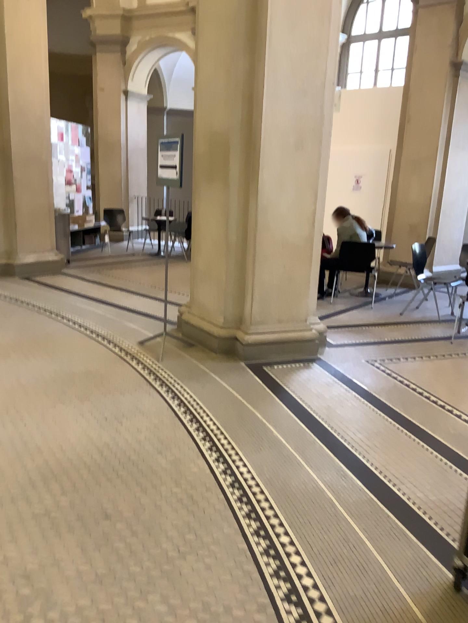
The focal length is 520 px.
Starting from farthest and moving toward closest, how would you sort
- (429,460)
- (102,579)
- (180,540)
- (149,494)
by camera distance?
(429,460) → (149,494) → (180,540) → (102,579)

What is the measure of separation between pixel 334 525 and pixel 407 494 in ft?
1.61

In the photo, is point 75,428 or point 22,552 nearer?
point 22,552

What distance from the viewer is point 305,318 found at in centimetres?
455

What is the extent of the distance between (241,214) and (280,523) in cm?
270

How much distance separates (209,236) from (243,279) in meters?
0.52

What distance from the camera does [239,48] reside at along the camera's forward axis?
4098 mm

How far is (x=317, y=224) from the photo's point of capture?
4.62 meters

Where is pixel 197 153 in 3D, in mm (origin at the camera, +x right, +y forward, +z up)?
(-330, 4578, 1377)

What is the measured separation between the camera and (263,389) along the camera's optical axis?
3893mm

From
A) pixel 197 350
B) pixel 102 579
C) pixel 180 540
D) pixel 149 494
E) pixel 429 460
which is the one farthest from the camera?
pixel 197 350

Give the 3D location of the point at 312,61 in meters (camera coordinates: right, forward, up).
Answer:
(0.60, 4.04, 1.94)

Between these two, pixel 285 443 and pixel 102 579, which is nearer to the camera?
pixel 102 579

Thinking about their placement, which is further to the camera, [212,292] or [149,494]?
[212,292]

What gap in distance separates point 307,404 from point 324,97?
2.43m

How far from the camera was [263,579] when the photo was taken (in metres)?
2.01

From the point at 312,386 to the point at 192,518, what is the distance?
181 centimetres

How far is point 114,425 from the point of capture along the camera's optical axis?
3186 mm

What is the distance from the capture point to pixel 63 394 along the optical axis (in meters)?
3.61

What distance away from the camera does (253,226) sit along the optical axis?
14.3 ft

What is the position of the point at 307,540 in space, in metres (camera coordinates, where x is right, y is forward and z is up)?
(0.31, 2.25, -1.00)

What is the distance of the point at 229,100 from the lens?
4.23m

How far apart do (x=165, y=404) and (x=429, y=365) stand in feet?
7.63
